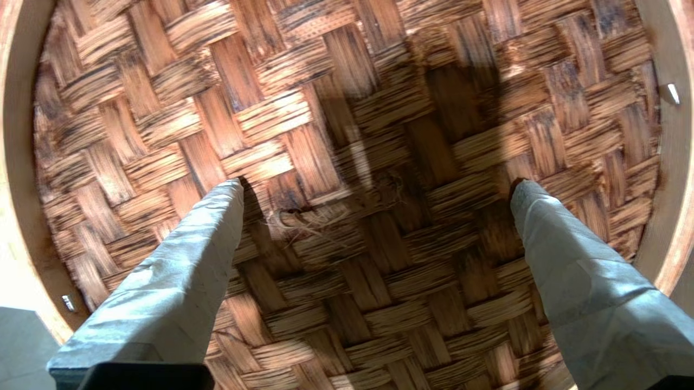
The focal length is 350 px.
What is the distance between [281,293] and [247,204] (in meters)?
0.038

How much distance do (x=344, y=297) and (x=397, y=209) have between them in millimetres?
42

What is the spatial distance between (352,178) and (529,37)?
0.079 m

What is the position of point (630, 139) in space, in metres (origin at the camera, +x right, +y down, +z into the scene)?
(0.107, -0.023, 0.134)

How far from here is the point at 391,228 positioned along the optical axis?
13.2 cm

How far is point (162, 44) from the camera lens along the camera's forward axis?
0.126 meters

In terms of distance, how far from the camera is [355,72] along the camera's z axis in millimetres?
121

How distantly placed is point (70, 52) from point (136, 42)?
0.096 feet

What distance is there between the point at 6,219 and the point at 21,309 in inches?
1.90

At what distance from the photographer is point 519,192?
0.127 metres

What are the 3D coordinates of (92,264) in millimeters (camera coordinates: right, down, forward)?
(-111, 27, 149)

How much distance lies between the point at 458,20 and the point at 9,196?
0.182m

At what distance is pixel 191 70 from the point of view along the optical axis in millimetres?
126

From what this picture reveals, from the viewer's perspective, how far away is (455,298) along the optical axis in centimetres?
14.1

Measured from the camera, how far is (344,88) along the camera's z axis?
0.401 ft

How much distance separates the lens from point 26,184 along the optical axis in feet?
0.463

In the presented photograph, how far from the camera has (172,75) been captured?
0.127 meters

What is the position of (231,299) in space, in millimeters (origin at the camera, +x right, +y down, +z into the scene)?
(-49, 41, 144)
